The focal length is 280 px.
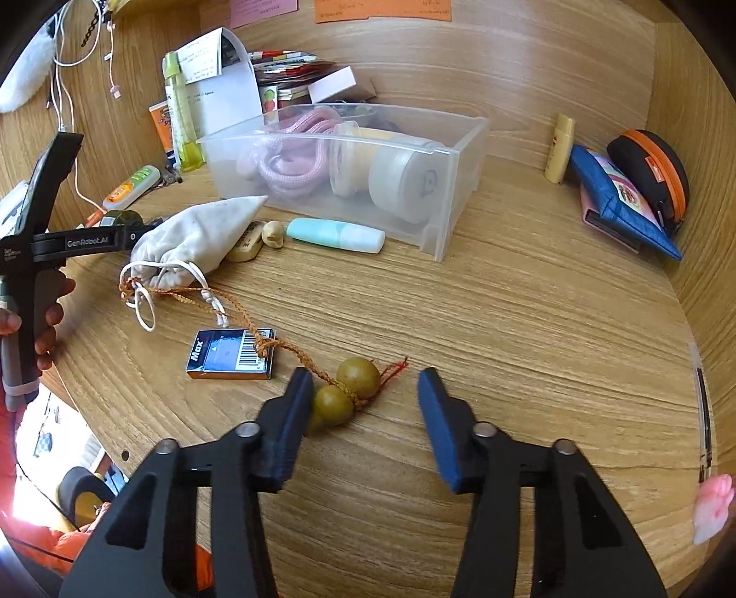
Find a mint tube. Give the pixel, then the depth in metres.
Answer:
(336, 235), 0.191 metres

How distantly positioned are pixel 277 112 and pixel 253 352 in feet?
1.05

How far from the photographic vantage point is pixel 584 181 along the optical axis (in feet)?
0.77

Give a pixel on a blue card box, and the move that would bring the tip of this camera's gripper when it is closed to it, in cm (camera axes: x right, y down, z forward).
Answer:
(230, 354), offset (-6.8, -1.1, 0.2)

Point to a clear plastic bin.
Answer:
[453, 184]

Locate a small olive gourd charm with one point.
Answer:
(347,391)

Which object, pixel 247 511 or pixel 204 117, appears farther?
pixel 204 117

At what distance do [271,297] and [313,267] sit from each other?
1.41 inches

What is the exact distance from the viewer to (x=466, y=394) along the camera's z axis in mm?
124

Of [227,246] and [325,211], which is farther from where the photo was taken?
[325,211]

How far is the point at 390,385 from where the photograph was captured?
12.9 centimetres

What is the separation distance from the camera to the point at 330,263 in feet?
0.62

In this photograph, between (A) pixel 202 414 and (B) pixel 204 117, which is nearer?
(A) pixel 202 414

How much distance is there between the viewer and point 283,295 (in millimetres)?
170

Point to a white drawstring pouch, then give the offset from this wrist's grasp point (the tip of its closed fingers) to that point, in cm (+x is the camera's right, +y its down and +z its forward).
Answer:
[198, 237], offset (-10.4, -7.9, 2.4)

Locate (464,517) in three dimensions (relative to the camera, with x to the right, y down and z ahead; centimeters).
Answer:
(4.0, 8.4, 8.4)

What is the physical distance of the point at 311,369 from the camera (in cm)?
13.3

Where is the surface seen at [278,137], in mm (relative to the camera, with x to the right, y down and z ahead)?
(-62, -123, 176)

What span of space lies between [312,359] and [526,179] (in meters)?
0.35

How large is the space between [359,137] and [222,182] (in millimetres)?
176

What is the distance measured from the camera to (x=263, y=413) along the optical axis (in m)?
0.08

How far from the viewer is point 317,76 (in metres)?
0.32
